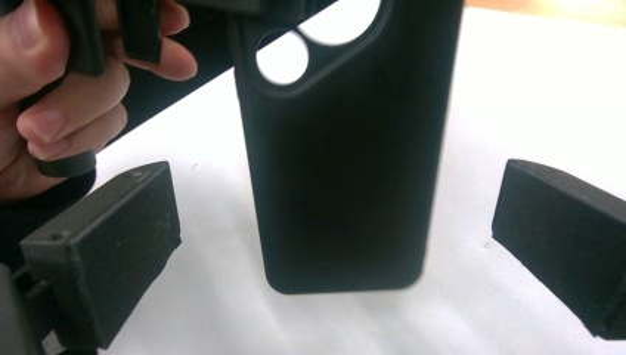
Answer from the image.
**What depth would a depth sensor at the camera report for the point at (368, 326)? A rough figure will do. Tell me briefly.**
19 centimeters or so.

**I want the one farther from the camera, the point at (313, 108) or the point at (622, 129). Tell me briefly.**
The farther one is the point at (622, 129).

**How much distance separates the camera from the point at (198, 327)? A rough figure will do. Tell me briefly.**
22 centimeters or so.

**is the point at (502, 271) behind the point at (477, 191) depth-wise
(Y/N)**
N.

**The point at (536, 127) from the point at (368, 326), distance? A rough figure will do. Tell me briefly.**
Best guess: 19 centimeters.

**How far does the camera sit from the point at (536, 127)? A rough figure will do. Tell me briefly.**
Its depth is about 24 centimeters.

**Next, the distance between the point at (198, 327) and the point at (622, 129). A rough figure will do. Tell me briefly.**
About 32 centimeters.

